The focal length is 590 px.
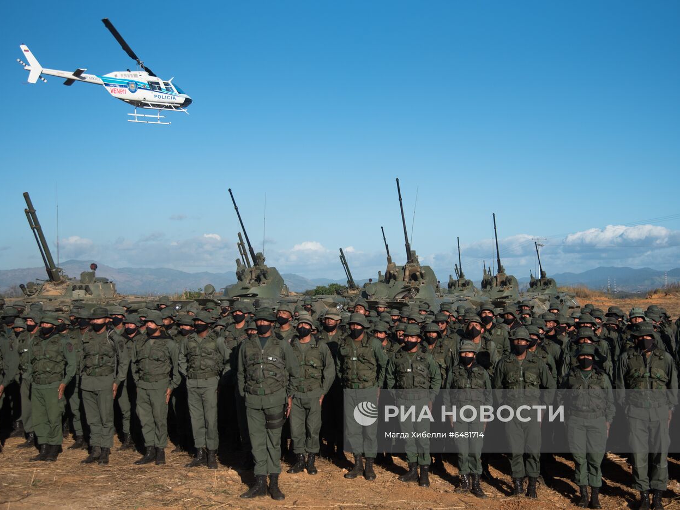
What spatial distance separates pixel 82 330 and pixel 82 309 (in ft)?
2.74

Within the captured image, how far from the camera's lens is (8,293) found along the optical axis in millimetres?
37565

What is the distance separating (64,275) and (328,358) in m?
16.3

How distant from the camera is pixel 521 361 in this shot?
807 centimetres

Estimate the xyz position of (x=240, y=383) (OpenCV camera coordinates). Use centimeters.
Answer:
(-133, 172, 795)

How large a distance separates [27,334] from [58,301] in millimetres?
9347

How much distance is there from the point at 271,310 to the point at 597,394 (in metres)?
4.55

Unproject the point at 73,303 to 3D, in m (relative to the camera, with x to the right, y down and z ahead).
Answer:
(-8.27, 1.51, 18.38)

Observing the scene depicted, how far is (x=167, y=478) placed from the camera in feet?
27.6

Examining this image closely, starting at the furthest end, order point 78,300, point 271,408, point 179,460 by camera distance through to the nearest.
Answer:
point 78,300 > point 179,460 > point 271,408

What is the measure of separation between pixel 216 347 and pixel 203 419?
3.64ft

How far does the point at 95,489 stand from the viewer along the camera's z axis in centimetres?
790

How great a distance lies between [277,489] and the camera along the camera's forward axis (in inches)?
301

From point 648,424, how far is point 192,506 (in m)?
5.84

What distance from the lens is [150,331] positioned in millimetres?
9111

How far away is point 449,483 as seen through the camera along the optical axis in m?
8.41

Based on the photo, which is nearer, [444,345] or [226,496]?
[226,496]

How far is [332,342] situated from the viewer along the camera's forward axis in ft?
32.2

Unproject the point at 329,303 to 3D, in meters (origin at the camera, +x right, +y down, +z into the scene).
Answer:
(-0.33, 1.58, 19.14)

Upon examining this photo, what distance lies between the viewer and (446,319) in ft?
35.8

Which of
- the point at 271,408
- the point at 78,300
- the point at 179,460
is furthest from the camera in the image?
the point at 78,300

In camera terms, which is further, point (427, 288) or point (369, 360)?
point (427, 288)

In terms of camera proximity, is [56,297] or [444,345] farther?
[56,297]
